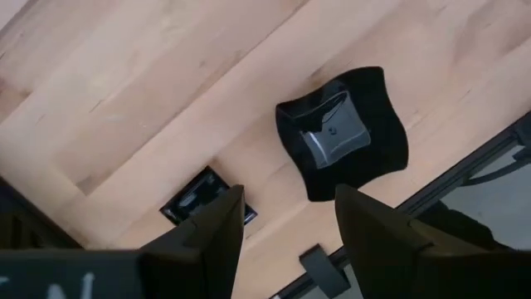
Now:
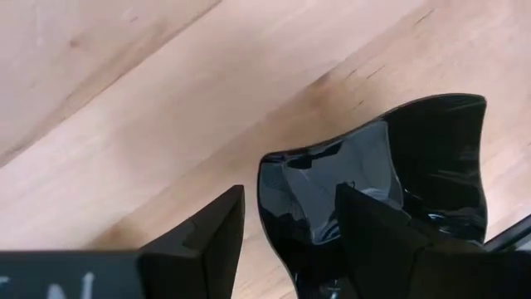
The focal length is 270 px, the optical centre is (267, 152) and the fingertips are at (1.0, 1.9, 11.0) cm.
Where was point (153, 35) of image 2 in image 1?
[232, 59]
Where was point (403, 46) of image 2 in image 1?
[362, 48]
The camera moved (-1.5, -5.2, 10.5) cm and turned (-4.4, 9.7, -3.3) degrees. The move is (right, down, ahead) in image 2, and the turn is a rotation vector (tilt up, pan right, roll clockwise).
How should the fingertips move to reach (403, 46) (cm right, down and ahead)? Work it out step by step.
Same point in image 1: (362, 48)
Lens distortion: small
With the camera's turn undone = (362, 48) rotated by (4.4, -9.7, 3.3) degrees = (321, 33)
Shift in x = 321 - 403 = -82 px
Pixels from centre = 321 - 267 = 54 px
Depth = (focal length * move right - pixels from centre * move ahead) / shift = (270 * (-1.5) - 54 * 10.5) / (-82) = (-405 - 567) / (-82) = -972 / (-82) = 11.9 cm
Right of the camera = (x - centre x) * depth / focal length = (403 - 267) * 11.9 / 270 = 6.0 cm
Down from the camera = (y - centre y) * depth / focal length = (46 - 152) * 11.9 / 270 = -4.7 cm
Offset = (right, down, depth) - fingertips = (6.0, -4.7, 11.9) - (1.0, 1.9, 11.0) = (5.0, -6.6, 0.9) cm
Is that point where the fingertips would close? no
